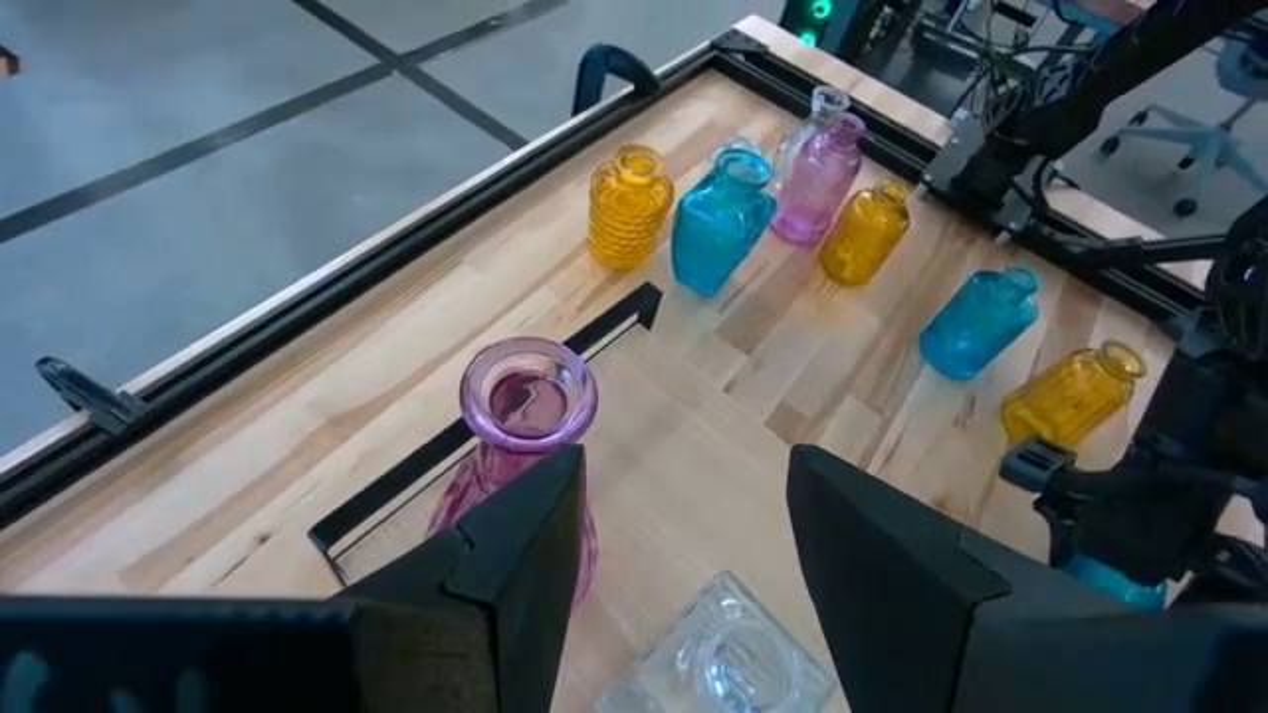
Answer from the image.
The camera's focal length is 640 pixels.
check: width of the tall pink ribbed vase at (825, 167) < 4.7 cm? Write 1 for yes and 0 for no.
0
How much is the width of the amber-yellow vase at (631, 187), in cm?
About 6.8 cm across.
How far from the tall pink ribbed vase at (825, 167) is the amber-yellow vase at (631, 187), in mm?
It's about 203 mm.
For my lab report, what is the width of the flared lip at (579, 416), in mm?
Best guess: 34 mm.
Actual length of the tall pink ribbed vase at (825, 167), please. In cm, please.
close to 13.0 cm
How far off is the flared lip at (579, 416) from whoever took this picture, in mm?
Close to 165 mm.
